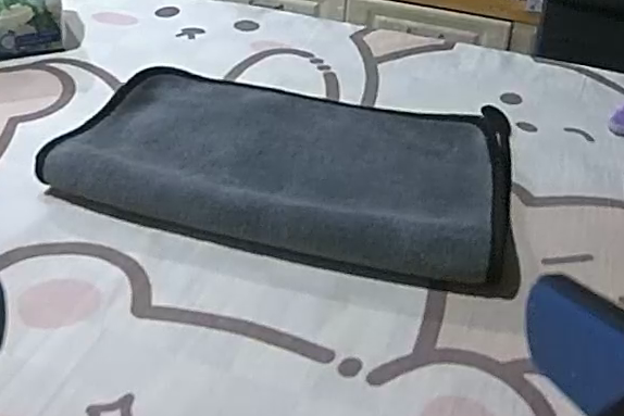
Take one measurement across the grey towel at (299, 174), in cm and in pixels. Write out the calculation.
True size: about 31.1 cm
Endpoints: (46, 144), (506, 200)
Size in the image = sqrt((506 - 46)^2 + (200 - 144)^2) = 463 px
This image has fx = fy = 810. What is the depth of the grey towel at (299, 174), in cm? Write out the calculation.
Depth = focal length * true size / size in the image = 810 * 31.1 / 463 = 54.4 cm
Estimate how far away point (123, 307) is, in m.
0.440
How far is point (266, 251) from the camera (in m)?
0.489
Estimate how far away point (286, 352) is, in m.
0.416
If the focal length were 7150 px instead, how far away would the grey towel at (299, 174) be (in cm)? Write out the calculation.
Depth = focal length * true size / size in the image = 7150 * 31.1 / 463 = 480.3 cm
